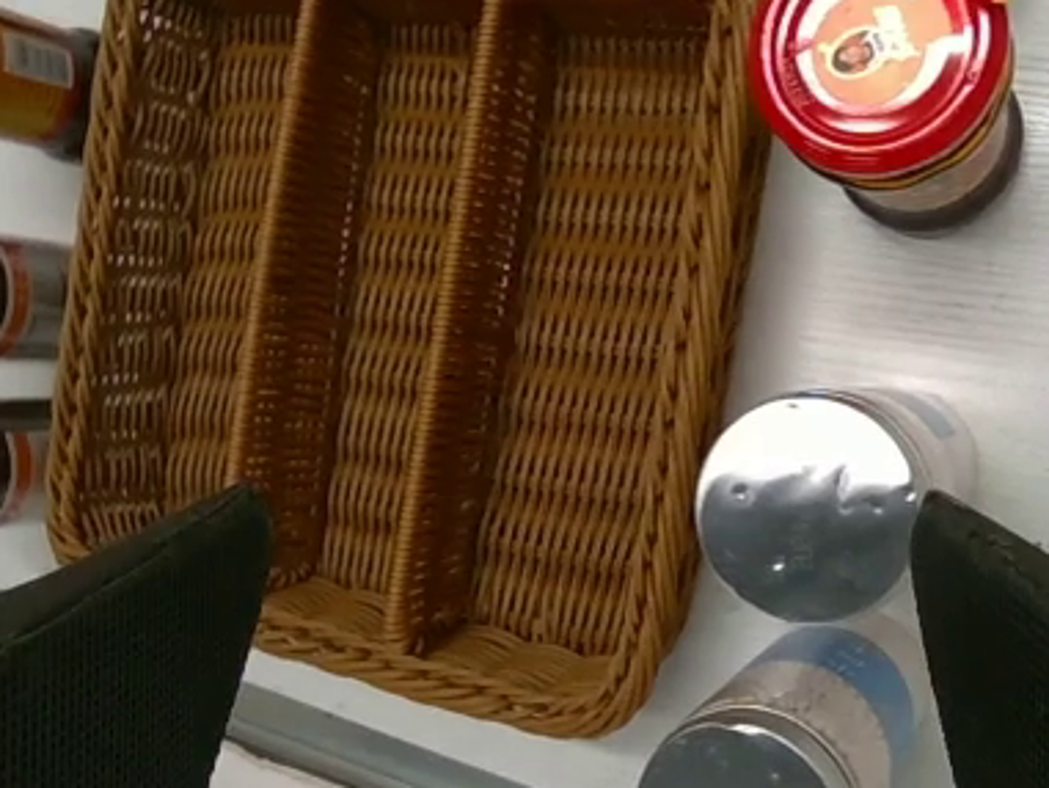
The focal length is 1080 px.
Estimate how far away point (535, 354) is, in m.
0.449
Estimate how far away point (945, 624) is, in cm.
13.1
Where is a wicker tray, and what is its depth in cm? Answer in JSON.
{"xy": [428, 155], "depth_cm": 46.8}
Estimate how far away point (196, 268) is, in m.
0.513
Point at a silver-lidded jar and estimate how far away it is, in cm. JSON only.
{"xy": [819, 478], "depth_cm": 26.4}
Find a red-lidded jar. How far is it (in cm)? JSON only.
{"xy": [882, 45], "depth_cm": 26.9}
